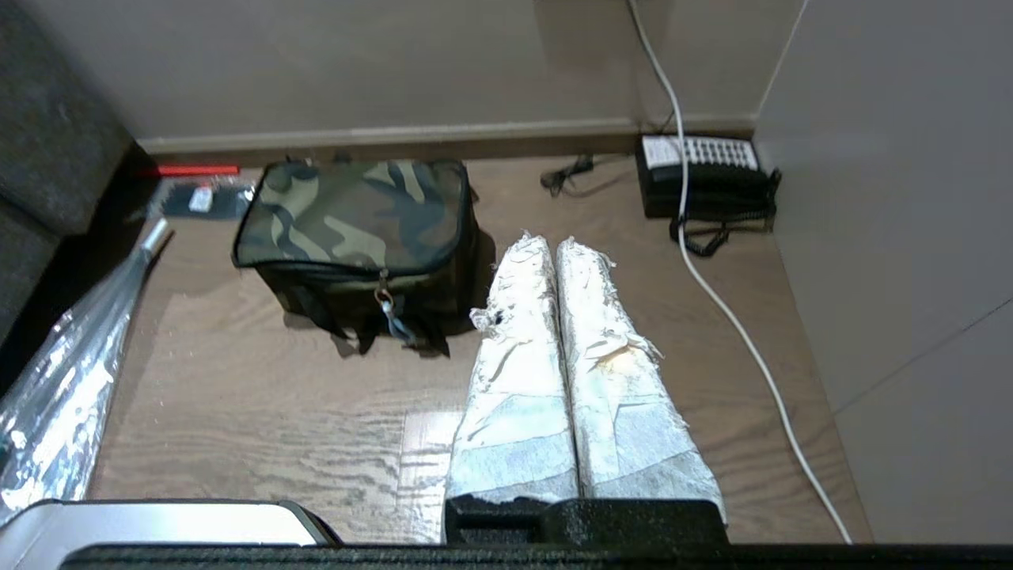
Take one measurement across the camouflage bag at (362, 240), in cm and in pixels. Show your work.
Real span ≈ 29.1 cm
Endpoints: (362, 161), (362, 353)
Span in pixels = 353 - 161 = 192 px
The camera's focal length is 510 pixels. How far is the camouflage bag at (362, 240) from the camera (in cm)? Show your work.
Depth = focal length · real span / span in pixels = 510 · 29.1 / 192 = 77.3 cm
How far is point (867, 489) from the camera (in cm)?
63.2
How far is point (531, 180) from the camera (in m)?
0.95
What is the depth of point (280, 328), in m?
0.82
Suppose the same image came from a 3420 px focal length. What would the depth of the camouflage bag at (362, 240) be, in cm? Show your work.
Depth = focal length · real span / span in pixels = 3420 · 29.1 / 192 = 518.3 cm
